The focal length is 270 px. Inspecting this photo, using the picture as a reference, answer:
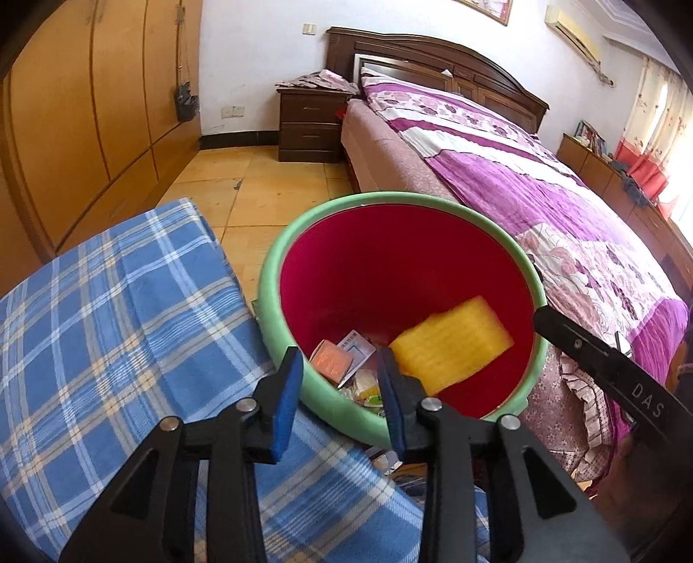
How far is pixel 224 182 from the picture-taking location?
4.519 ft

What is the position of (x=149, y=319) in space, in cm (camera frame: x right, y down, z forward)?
(-15.3, 2.6, 16.8)

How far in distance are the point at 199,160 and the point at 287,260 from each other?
6.238 ft

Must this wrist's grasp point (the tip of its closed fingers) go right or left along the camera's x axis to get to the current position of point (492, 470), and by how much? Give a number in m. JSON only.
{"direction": "right", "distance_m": 0.044}

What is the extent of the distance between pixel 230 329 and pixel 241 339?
12 mm

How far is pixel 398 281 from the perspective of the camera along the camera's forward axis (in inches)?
13.47

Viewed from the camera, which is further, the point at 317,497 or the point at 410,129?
the point at 410,129

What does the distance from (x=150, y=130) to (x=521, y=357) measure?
1551mm

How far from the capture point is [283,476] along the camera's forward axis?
118mm

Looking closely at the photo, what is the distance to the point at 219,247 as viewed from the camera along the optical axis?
0.250m

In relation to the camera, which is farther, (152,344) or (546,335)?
(152,344)

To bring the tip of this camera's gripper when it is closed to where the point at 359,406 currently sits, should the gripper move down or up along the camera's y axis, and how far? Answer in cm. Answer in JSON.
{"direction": "down", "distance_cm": 2.9}

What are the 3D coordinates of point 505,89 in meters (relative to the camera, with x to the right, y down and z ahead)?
(1.388, -1.684, 1.476)

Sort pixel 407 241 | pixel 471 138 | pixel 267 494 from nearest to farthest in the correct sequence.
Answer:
1. pixel 267 494
2. pixel 407 241
3. pixel 471 138

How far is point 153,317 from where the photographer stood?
170mm

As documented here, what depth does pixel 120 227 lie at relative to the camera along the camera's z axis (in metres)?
0.234

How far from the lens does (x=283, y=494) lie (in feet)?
0.364

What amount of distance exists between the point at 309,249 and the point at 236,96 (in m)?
1.952

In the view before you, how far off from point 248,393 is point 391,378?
0.328ft

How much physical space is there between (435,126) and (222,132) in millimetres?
1559

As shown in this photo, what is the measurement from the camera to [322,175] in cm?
154.2

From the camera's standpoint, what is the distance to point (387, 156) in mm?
824

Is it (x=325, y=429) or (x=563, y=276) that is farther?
(x=563, y=276)

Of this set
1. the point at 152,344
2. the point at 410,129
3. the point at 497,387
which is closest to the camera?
the point at 152,344

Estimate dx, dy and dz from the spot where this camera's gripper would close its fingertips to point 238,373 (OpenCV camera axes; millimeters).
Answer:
(-67, 21, 26)

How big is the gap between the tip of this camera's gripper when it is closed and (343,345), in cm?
27.5

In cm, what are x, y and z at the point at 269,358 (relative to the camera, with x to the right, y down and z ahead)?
(-4.9, 4.7, 16.8)
